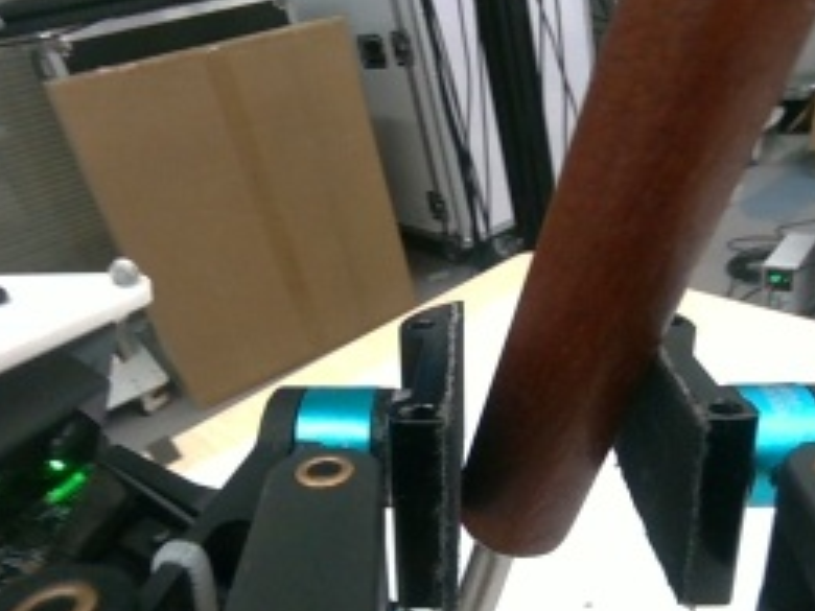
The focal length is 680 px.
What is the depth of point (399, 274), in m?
2.180
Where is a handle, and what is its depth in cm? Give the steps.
Position in the image: (653, 195)
Endpoints: (552, 199), (690, 266)
Size in the image = √((690 - 552)² + (266 - 199)²) = 153 px
Physical size ≈ 1.8 cm
Distance = focal length · physical size / size in the image = 680 · 1.8 / 153 = 8.0 cm
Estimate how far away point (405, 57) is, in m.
2.095
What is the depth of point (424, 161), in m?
2.270
